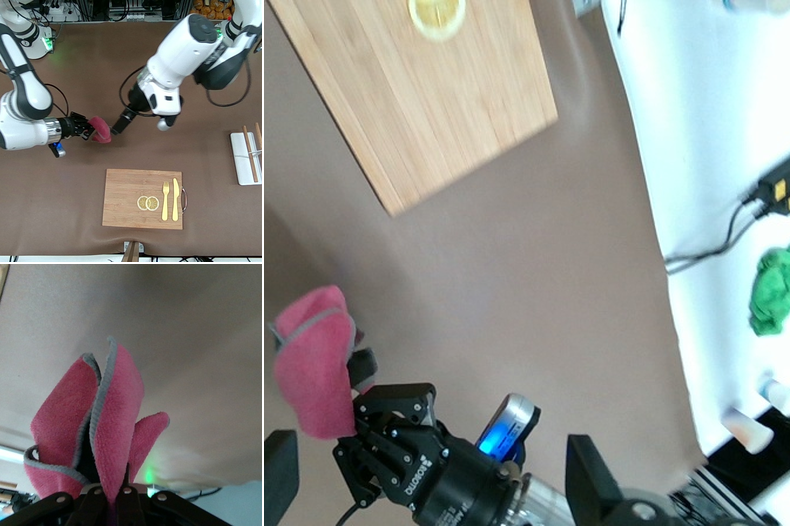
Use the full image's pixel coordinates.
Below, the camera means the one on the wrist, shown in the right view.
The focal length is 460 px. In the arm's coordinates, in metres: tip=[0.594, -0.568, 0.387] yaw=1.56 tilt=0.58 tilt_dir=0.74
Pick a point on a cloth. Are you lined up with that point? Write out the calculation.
Cloth: pixel (315, 374)
Spot straight below the gripper: (298, 188)
Gap right in the picture ≈ -0.028 m, after correcting for the viewing angle (in raw pixels, the point is right of the landing spot)
Gap up in the picture ≈ -0.099 m
Picture right, in the arm's axes = (cos(yaw), sin(yaw)) = (cos(1.56), sin(1.56)) = (0.011, 1.000)
Picture up, in the arm's axes = (-sin(yaw), cos(yaw)) = (-1.000, 0.011)
Move = gap right × picture right + gap up × picture up = -0.028 × (0.011, 1.000) + (-0.099) × (-1.000, 0.011) = (0.099, -0.029) m
New position = tip + move = (0.594, -0.568) + (0.099, -0.029) = (0.693, -0.597) m
Length of the move = √(0.099² + (-0.029)²) = 0.103 m
Lined up (within 0.02 m)? 0.103 ≥ 0.02, so no
